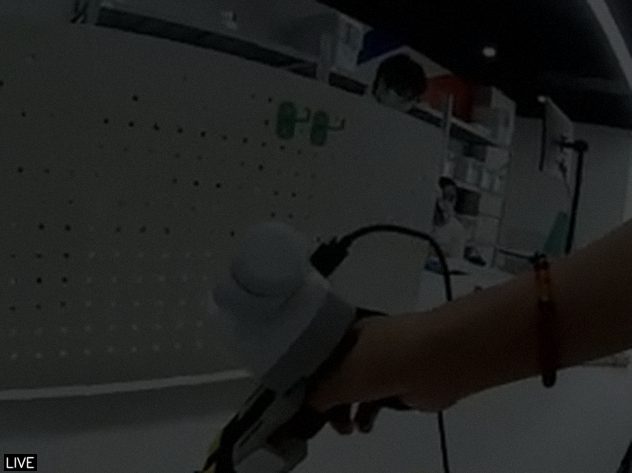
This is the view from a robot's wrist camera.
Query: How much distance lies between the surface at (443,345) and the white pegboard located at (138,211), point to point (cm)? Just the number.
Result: 32.2
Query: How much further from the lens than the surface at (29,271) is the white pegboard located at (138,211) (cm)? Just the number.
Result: 6.3
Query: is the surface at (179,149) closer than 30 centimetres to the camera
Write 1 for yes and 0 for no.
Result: 0
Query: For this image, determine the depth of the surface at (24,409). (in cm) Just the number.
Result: 34.9
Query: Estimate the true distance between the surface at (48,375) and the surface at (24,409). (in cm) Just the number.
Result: 4.6
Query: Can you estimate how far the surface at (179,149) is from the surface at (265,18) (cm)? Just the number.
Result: 324.8
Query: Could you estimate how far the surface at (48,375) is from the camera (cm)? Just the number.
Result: 38.5
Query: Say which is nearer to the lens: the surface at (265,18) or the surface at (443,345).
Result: surface at (443,345)
